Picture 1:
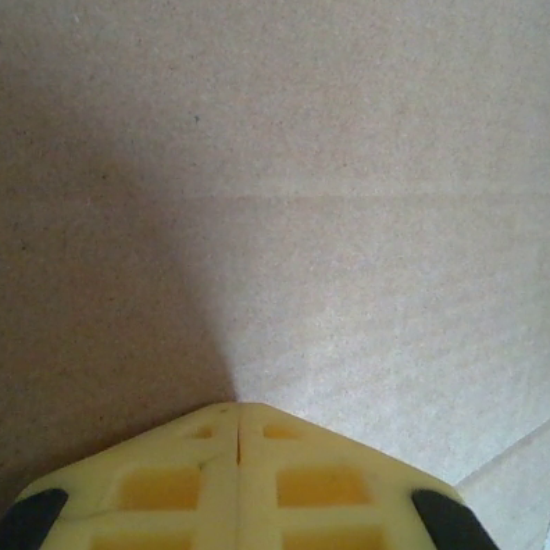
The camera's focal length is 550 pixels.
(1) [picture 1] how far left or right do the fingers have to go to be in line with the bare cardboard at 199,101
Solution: Left: 5 mm.
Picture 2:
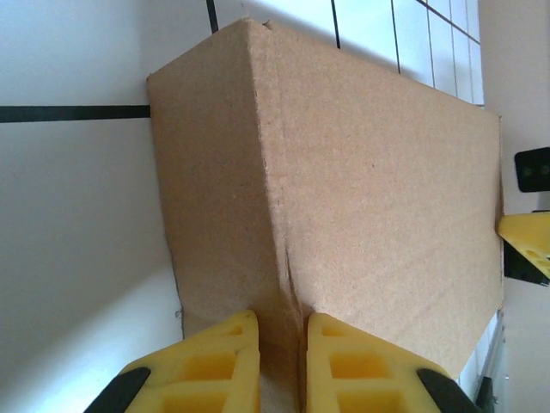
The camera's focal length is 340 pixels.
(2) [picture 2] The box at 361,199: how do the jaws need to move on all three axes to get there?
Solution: Right: 29 mm, then up: 23 mm, then forward: 38 mm.
